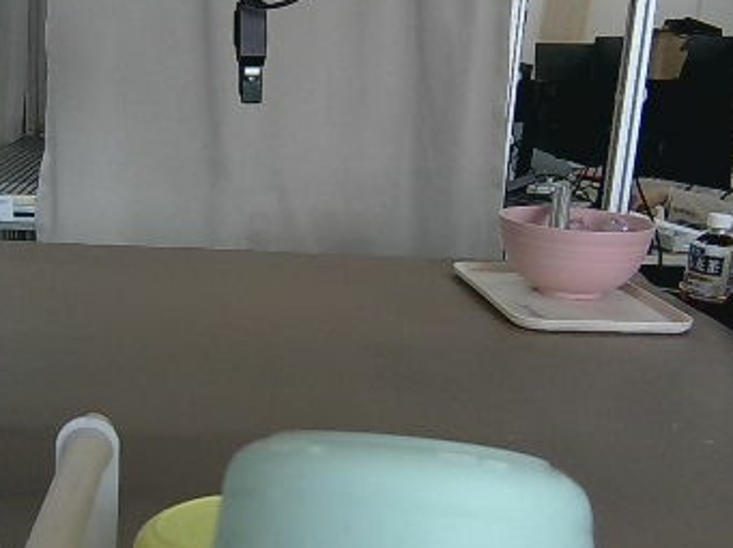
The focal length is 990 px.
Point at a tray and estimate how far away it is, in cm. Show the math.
Position in the image: (635, 308)
Edges: (477, 290), (690, 318)
Apparent span = √((690 − 477)² + (318 − 290)²) = 215 px
Actual span ≈ 25.0 cm
Depth = focal length × actual span ÷ apparent span = 990 × 25.0 ÷ 215 = 115.1 cm
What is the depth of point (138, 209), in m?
2.02
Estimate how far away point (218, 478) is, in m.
0.69
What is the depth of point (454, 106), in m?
2.00
